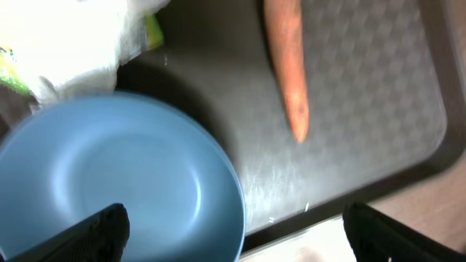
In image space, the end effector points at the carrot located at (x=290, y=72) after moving up.
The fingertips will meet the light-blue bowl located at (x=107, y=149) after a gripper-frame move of 119 mm to the left, 41 mm down and 120 mm forward.
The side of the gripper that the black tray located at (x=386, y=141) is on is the right.
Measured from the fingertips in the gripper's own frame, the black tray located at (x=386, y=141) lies 149 mm to the right, 38 mm down and 132 mm forward.
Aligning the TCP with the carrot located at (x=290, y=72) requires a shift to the right.
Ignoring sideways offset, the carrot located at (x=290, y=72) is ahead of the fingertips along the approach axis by 124 mm.
